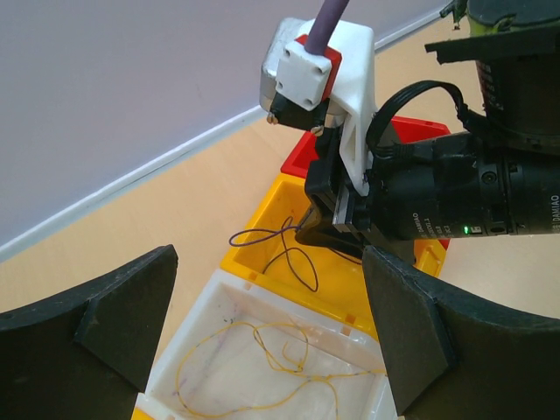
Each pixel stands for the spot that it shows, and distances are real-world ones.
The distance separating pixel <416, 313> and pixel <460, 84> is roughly 0.53m.
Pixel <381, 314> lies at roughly 0.13m from the camera.
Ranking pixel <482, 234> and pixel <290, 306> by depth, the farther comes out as pixel <290, 306>.
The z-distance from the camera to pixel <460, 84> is 0.51m.
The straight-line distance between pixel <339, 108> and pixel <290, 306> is 0.18m.
